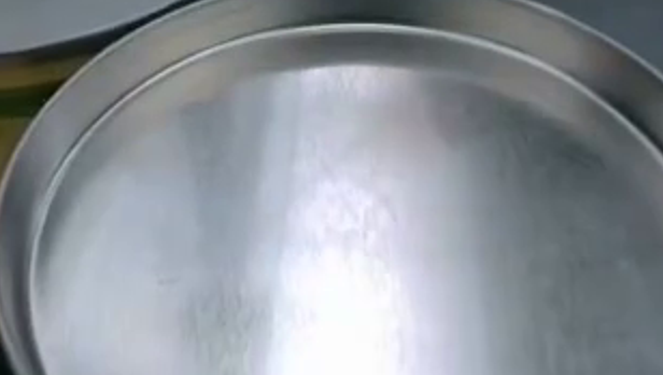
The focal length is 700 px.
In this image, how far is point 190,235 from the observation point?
65mm

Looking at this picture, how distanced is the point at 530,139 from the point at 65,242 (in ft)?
0.164

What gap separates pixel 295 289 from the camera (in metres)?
0.062

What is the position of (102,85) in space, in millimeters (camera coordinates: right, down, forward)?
(-26, -11, 76)

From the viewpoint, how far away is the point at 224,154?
73mm

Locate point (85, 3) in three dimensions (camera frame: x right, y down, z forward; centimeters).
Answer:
(-3.4, -2.5, 9.4)

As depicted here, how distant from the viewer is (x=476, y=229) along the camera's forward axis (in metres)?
0.069

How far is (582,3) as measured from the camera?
124 mm

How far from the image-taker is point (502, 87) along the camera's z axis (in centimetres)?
8.3

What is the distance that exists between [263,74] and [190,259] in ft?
0.094

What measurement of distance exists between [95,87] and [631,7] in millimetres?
94

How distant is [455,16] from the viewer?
86 mm

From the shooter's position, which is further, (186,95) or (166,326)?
(186,95)

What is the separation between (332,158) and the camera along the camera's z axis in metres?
0.074

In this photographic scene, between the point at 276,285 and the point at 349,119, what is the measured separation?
0.024 meters

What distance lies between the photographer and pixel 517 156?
0.076 meters

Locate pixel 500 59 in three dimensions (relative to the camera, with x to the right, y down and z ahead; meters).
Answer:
(0.020, -0.015, 0.084)

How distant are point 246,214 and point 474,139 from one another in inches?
1.06

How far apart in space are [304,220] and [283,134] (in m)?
0.013
